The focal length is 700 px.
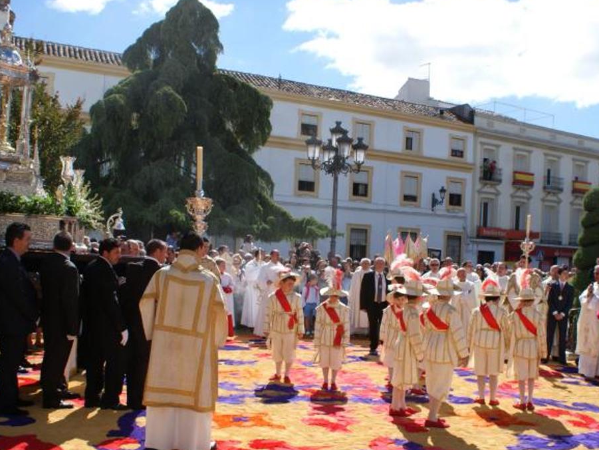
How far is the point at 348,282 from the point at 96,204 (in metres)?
6.05

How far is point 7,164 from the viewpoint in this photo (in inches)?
377

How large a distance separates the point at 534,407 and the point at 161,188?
16.7 meters

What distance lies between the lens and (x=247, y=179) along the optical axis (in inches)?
940

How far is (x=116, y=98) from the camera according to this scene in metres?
22.8

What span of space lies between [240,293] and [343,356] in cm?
729

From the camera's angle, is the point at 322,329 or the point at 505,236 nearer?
the point at 322,329

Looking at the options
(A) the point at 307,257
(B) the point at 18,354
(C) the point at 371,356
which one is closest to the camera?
(B) the point at 18,354

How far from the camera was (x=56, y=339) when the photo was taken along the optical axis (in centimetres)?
717

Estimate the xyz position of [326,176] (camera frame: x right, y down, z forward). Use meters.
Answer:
(1.30, -2.35, 34.23)

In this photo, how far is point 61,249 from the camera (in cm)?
719

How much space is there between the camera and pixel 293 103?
33.6m

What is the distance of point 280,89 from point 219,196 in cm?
1171

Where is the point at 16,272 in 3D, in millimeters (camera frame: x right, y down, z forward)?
(-2760, 463, 6905)

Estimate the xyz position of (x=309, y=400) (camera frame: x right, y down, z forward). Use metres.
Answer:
(0.12, 2.11, 8.46)

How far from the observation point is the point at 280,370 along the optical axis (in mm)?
10083

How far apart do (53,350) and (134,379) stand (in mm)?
879

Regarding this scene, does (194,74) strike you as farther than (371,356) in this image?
Yes

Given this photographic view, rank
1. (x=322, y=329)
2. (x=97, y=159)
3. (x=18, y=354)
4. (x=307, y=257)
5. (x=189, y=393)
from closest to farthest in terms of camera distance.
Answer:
(x=189, y=393)
(x=18, y=354)
(x=322, y=329)
(x=307, y=257)
(x=97, y=159)

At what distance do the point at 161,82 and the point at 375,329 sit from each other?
1314cm

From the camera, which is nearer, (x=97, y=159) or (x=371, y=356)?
(x=371, y=356)

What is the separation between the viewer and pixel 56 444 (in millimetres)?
5978

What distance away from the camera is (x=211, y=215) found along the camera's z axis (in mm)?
23448
